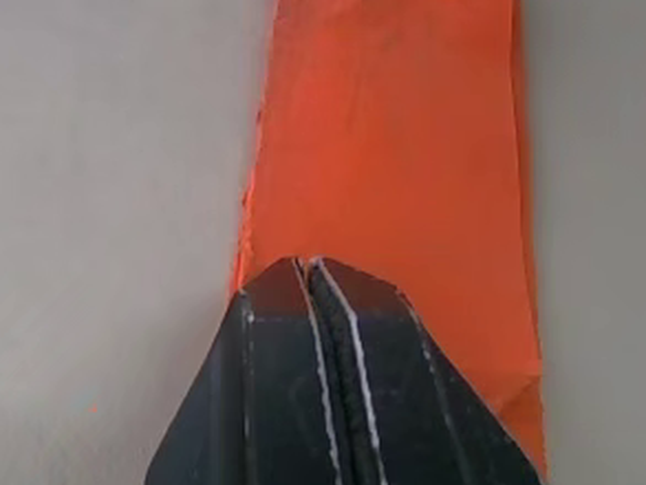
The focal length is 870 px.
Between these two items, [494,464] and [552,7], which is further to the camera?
[552,7]

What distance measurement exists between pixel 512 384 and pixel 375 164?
33 millimetres

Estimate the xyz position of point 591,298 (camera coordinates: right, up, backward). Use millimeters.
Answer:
(36, -8, -121)

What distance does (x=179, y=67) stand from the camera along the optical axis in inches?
5.18

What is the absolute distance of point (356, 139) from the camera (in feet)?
0.382

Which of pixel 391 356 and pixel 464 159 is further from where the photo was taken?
pixel 464 159

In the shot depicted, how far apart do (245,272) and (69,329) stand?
0.91 inches

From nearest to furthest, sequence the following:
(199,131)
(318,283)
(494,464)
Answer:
(494,464)
(318,283)
(199,131)

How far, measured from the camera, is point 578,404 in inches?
4.40

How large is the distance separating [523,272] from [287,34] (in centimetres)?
4.8

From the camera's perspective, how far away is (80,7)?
0.443 feet

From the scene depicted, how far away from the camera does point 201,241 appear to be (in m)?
0.116

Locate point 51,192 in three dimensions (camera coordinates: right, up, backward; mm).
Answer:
(-37, 7, -116)

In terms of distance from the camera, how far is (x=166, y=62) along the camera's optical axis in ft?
0.432

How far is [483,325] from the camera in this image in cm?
10.6

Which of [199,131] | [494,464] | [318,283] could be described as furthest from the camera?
[199,131]

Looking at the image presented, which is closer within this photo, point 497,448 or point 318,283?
point 497,448

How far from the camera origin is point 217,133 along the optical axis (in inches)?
4.95

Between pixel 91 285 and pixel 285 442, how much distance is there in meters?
0.054

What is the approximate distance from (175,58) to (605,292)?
71 mm

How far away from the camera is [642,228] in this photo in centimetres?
12.9

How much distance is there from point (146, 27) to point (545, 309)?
0.073 m

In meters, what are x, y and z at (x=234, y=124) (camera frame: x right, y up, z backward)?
(-0.013, 0.017, -0.127)
